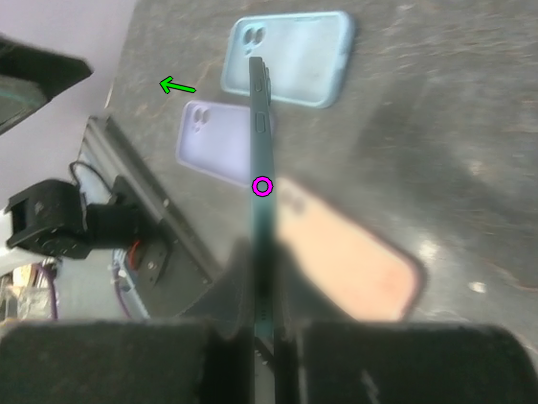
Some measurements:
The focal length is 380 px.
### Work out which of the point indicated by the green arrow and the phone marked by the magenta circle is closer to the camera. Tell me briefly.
Looks like the phone marked by the magenta circle.

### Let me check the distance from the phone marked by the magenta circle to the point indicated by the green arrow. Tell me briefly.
Somewhere around 45.9 centimetres.

